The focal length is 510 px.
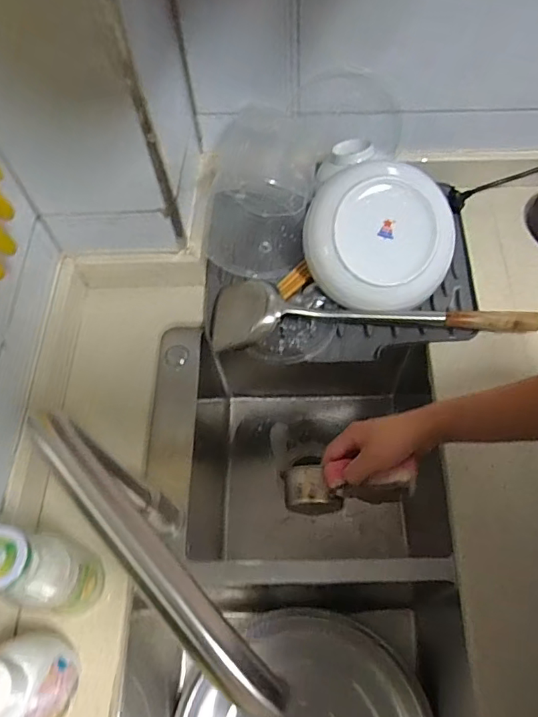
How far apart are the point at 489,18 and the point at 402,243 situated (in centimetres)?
26.1

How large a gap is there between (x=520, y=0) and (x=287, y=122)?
0.974 feet

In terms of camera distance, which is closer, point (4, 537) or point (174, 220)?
point (4, 537)

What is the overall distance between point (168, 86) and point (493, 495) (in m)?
0.633

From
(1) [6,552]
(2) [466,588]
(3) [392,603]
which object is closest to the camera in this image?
(1) [6,552]

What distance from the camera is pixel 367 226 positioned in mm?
647

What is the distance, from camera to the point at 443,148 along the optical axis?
0.765 meters

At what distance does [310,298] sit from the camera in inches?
27.42

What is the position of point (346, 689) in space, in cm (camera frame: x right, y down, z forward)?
(10.0, 43.0, 62.0)

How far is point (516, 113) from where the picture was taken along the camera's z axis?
0.724 meters

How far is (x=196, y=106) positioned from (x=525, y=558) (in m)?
0.687

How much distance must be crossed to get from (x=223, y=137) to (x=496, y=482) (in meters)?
0.585

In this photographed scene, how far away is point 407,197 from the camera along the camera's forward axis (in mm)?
652

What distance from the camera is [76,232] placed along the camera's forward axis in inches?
26.38

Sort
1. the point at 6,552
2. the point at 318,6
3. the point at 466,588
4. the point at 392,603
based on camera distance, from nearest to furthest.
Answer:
the point at 6,552 < the point at 466,588 < the point at 318,6 < the point at 392,603

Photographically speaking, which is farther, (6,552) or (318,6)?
(318,6)

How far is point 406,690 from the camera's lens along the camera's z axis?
0.594 meters

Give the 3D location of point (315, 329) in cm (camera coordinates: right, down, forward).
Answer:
(6.2, -3.5, 67.6)

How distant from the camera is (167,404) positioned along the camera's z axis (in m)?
0.664

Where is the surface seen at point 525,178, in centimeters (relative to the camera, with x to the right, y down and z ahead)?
(38.1, -26.3, 77.6)

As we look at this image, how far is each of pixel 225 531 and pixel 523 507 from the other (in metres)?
0.403

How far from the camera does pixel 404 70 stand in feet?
2.217

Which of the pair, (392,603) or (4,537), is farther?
(392,603)
